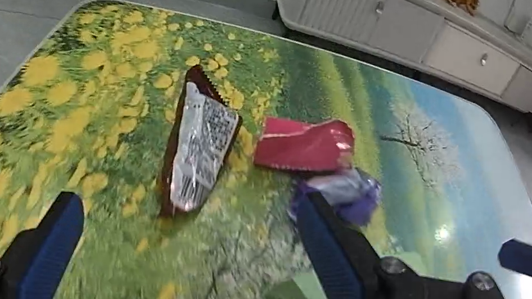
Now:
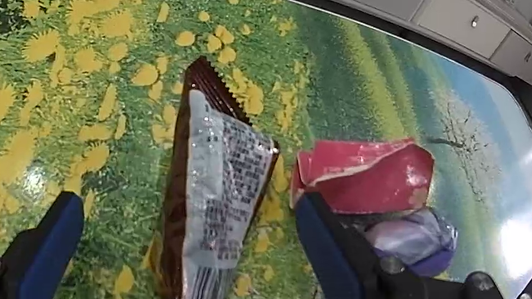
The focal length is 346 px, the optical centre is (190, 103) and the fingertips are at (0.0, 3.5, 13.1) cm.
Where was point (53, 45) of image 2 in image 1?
[102, 60]
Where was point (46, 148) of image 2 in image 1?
[95, 119]
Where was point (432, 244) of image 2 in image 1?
[354, 189]
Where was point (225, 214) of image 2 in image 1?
[202, 154]
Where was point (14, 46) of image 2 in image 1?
[75, 59]
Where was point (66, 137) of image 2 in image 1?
[110, 113]
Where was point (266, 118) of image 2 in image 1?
[244, 112]
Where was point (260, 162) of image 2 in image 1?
[228, 125]
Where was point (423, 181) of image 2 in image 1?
[347, 147]
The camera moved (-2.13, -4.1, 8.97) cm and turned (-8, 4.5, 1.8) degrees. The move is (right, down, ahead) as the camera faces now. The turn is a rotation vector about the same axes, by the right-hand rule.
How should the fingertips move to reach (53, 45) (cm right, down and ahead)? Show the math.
Match in image 1: (102, 60)
Lens distortion: too large to triangulate
Depth ≈ 19.3 cm
Right of the camera ≈ -8.2 cm
Down from the camera ≈ -3.4 cm
Offset = (right, down, depth) − fingertips = (-8.2, -3.4, 19.3) − (0.0, 3.5, 13.1) = (-8.2, -6.9, 6.2) cm
Between the fingers? no
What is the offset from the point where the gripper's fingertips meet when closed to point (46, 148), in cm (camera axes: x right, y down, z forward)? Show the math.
Match in image 1: (95, 119)
Lens distortion: small
Without the rotation = (95, 119) rotated by (8, -4.5, -1.8) degrees = (65, 74)
Parallax in y = 74 − 148 = -74 px
Pixels from centre = 74 − 103 = -29 px
Depth = (focal length × move down − pixels from centre × move ahead) / parallax = (346 × (-4.1) − (-29) × 8.97) / (-74) = (-1418.6 − (-260.13)) / (-74) = -1158.47 / (-74) = 15.7 cm
Right of the camera ≈ -7.0 cm
Down from the camera ≈ 2.2 cm
Offset = (right, down, depth) − fingertips = (-7.0, 2.2, 15.7) − (0.0, 3.5, 13.1) = (-7.0, -1.3, 2.6) cm
Between the fingers? no
